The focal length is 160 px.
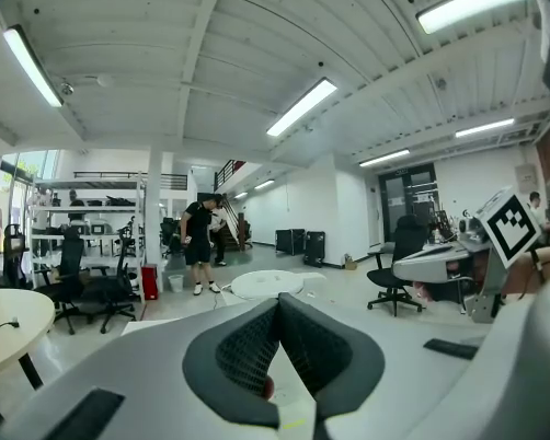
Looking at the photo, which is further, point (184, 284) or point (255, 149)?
point (255, 149)

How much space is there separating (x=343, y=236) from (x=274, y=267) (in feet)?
5.53

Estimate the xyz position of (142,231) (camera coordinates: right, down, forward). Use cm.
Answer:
(-236.4, 21.0, 248.5)

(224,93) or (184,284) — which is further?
(184,284)

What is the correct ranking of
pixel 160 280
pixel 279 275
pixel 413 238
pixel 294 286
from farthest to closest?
pixel 160 280 > pixel 413 238 > pixel 279 275 > pixel 294 286

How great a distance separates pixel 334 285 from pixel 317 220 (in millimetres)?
1719

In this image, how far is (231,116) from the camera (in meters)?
2.21

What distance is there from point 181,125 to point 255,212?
13.485 feet

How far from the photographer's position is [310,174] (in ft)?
13.04

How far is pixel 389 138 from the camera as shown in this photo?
2732mm

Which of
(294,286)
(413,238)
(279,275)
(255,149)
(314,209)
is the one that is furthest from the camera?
(314,209)

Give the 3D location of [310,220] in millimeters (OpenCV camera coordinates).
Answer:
(887, 14, 4037)

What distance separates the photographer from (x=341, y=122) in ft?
7.69

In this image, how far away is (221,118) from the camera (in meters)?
2.23

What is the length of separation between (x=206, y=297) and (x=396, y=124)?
4.24 metres

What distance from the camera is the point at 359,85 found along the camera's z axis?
1.53 m

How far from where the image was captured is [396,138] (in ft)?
8.82

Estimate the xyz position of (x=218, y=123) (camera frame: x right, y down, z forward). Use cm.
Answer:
(-90.2, -155.3, 232.9)

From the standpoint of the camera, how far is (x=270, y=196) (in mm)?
5363

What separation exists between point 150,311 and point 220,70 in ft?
9.84

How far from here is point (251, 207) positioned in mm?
6057

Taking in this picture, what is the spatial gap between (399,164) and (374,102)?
2.72 metres
